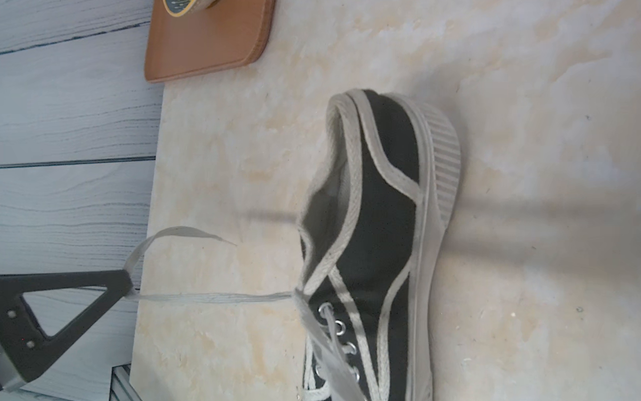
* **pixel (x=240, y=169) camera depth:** 39.8 centimeters
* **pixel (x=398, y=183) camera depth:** 16.5 centimeters
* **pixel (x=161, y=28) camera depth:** 59.6 centimeters
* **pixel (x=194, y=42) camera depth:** 51.0 centimeters
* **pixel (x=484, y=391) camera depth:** 16.7 centimeters
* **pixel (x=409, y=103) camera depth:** 18.2 centimeters
